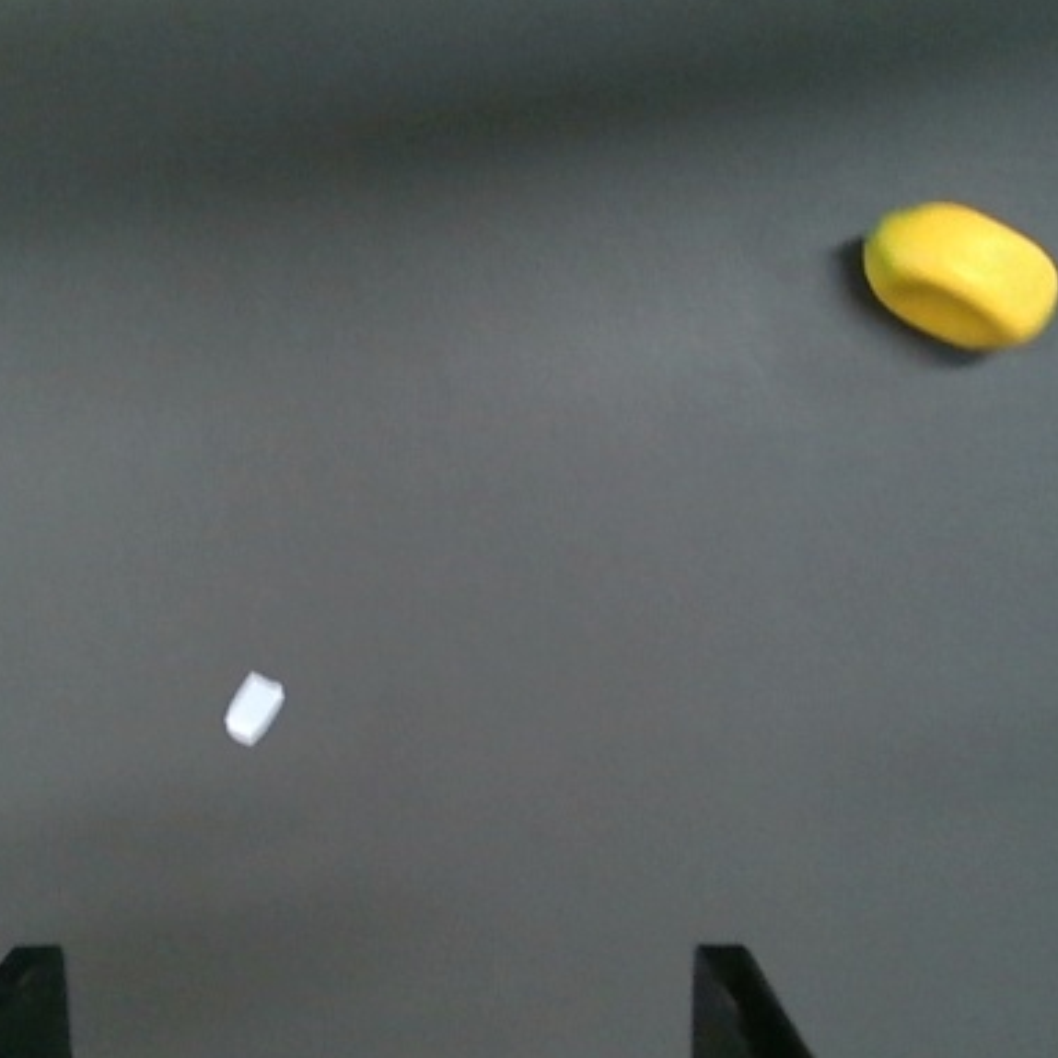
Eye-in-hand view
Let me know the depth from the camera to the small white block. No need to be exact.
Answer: ~50 cm.
